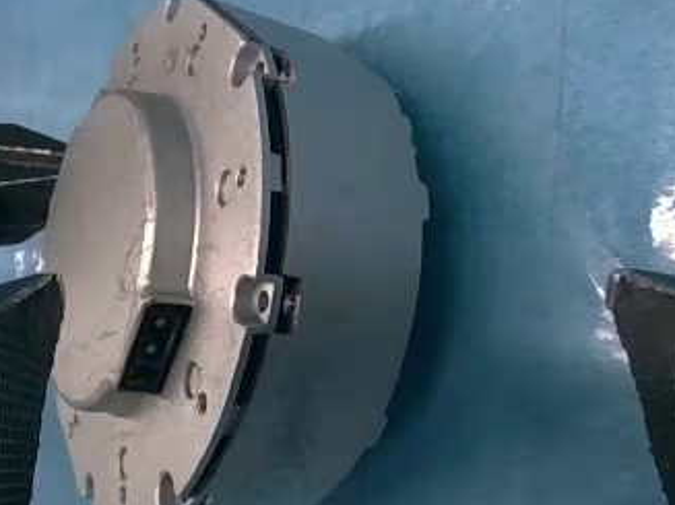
Q1. Where along the depth axis is the spot at pixel (x=170, y=339), counting from the camera (centimeters)? Just the number.
A1. 12.0

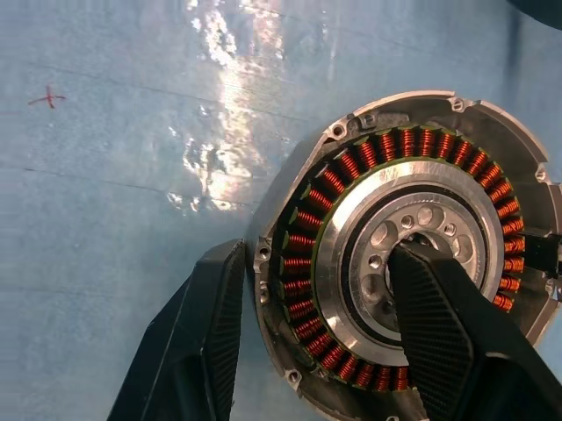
Q2. Where along the depth axis is the motor housing at (x=352, y=167), counting from the camera (centimeters)? Just the number.
A2. 9.6

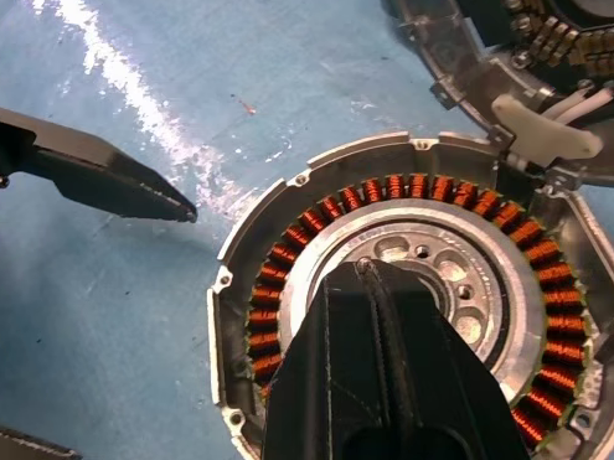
Q3. Where along the depth axis is the spot at pixel (x=330, y=340), counting from the camera (centimeters)? Just the number.
A3. 6.9

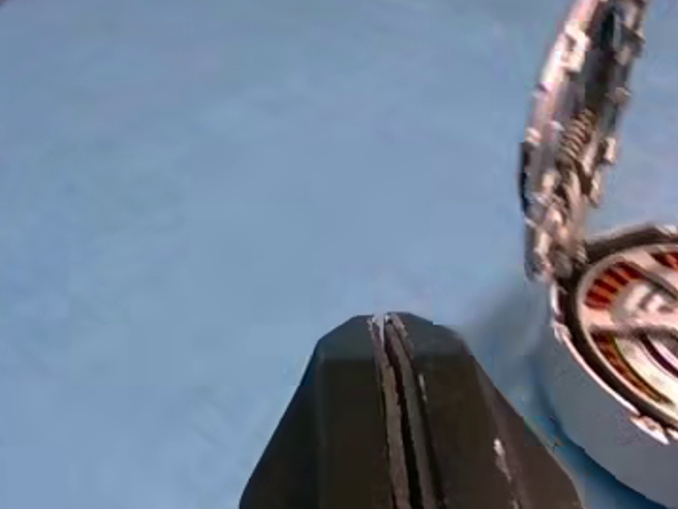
Q4. Where along the depth axis is the spot at pixel (x=283, y=116), counting from the camera (centimeters)? Just the number.
A4. 35.3

